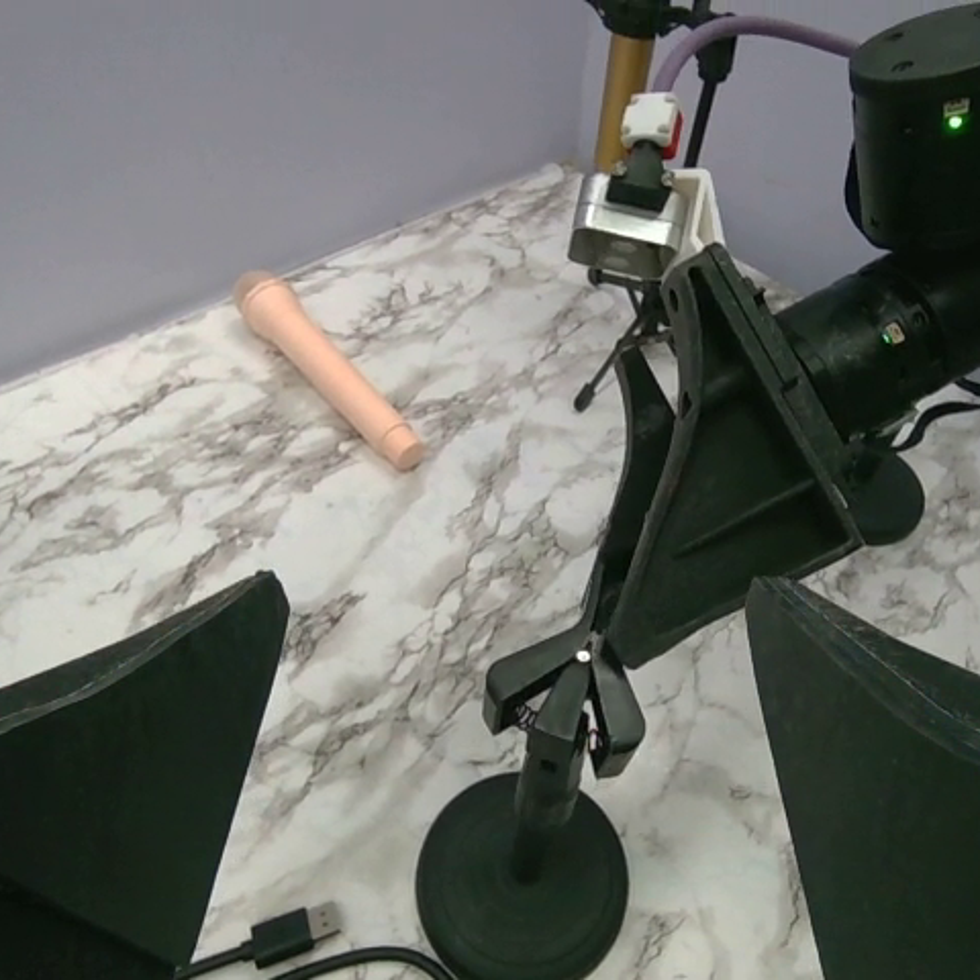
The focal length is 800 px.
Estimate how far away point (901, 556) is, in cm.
60.0
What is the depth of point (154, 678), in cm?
10.1
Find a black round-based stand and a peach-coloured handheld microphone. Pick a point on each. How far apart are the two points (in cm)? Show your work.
Black round-based stand: at (497, 927), depth ≈ 38.6 cm
Peach-coloured handheld microphone: at (270, 307), depth ≈ 64.3 cm
Gap in the image plane ≈ 41.6 cm
Depth gap = 64.3 - 38.6 = 25.7 cm
Distance = √(gap in the image plane² + depth gap²) = √(41.6² + 25.7²) = 48.9 cm
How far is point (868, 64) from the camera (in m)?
0.25
